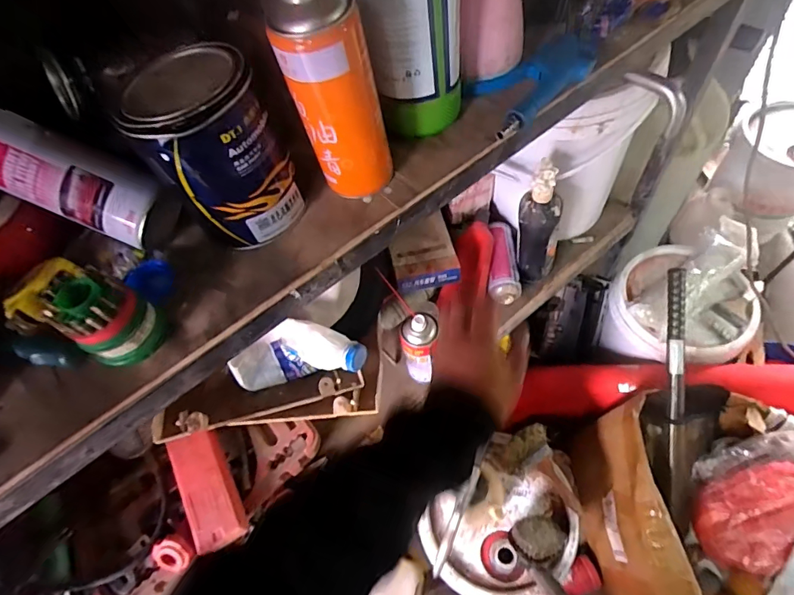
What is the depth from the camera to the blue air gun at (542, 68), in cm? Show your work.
Edges: (479, 96), (591, 34)
Real size across the line of sight ≈ 13.3 cm
Size in pixels = √((591 - 479)² + (96 - 34)²) = 128 px
Focal length ≈ 450 px
Distance from the camera = focal length · real size / size in pixels = 450 · 13.3 / 128 = 46.8 cm
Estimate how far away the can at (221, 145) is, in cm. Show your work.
Edges: (152, 60), (290, 227)
Real size across the line of sight ≈ 18.6 cm
Size in pixels = √((290 - 152)² + (227 - 60)²) = 217 px
Distance from the camera = focal length · real size / size in pixels = 450 · 18.6 / 217 = 38.6 cm
